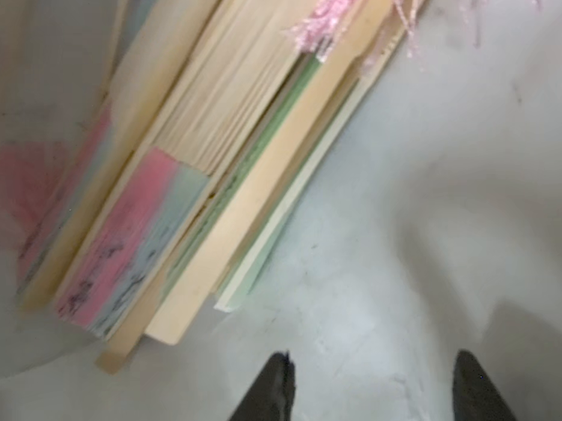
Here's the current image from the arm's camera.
The estimated depth of the bundled folding fans at pixel (220,75) from the camera is 132 mm.
The range from the camera to the point at (196,307) is 183 mm.
The camera is separated from the point at (243,121) by 142 mm.
The nearer to the camera, of the point at (229,205) and the point at (374,136), is the point at (374,136).
The distance from the camera to the point at (185,30) is 131 mm.
Going straight from the bundled folding fans at pixel (220,75) to the point at (243,121) covers 16 mm.
The camera depth at the point at (194,263) is 170 mm.
The point at (184,232) sits 174 mm from the camera.
